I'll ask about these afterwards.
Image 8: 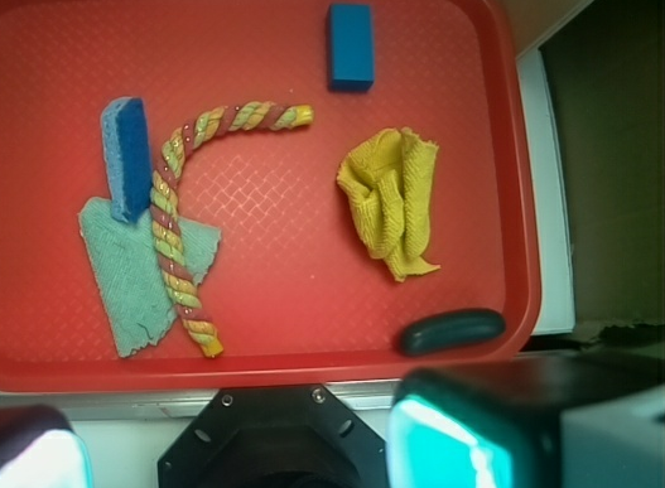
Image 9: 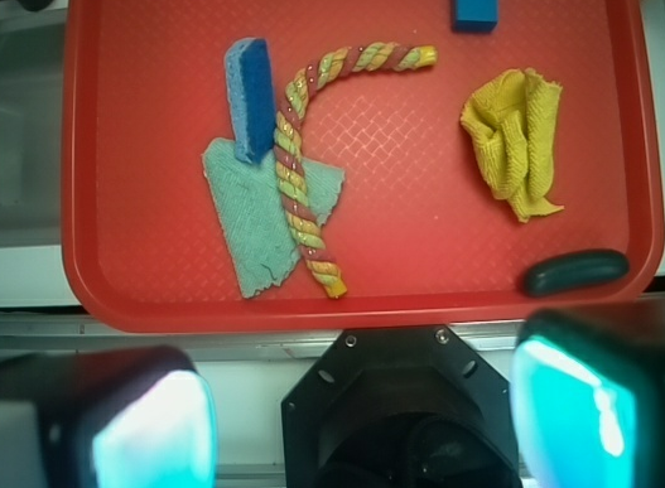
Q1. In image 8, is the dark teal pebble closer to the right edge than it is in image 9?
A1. No.

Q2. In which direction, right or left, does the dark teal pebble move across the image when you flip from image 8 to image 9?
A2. Right.

